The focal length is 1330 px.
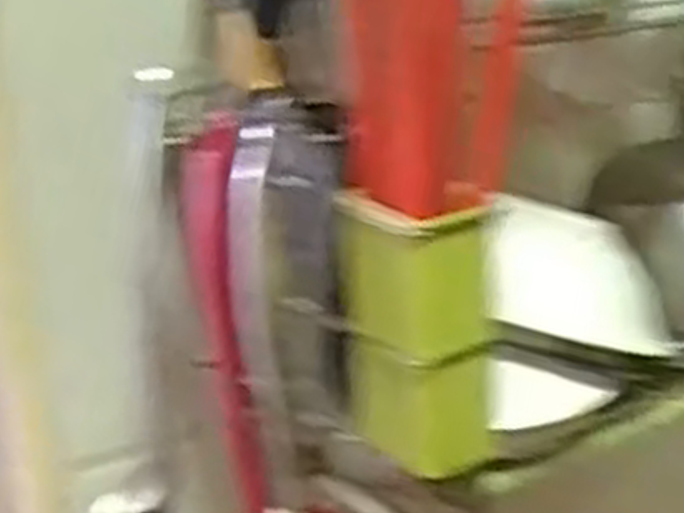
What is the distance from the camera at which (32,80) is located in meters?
0.77

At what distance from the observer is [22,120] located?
2.521 ft

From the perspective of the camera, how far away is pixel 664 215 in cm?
83.2

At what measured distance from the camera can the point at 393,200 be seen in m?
0.56

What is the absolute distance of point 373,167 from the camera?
57.0cm

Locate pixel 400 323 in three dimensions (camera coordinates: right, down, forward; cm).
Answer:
(2.6, 2.9, 58.1)

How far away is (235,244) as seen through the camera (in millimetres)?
606

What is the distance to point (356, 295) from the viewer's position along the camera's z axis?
23.85 inches

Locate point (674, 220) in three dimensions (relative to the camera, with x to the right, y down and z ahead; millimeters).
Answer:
(212, -24, 834)

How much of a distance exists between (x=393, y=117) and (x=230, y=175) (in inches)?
3.76

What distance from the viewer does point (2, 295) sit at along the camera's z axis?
2.627 feet

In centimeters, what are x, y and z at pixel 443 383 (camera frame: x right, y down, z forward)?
(4.5, 5.7, 59.6)

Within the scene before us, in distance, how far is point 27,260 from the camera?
2.578ft
